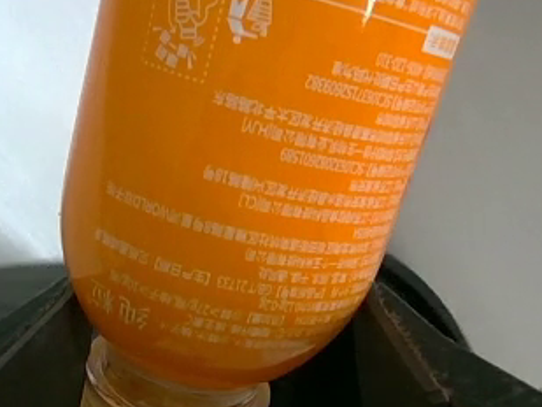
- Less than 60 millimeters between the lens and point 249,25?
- No
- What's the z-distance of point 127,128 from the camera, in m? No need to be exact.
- Approximately 0.11 meters.
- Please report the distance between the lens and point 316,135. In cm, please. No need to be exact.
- It's roughly 10 centimeters from the lens.
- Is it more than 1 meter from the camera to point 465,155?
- No
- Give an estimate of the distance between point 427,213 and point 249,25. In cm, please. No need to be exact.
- Looks like 46 centimeters.
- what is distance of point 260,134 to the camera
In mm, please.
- Point 260,134 sits about 101 millimeters away.
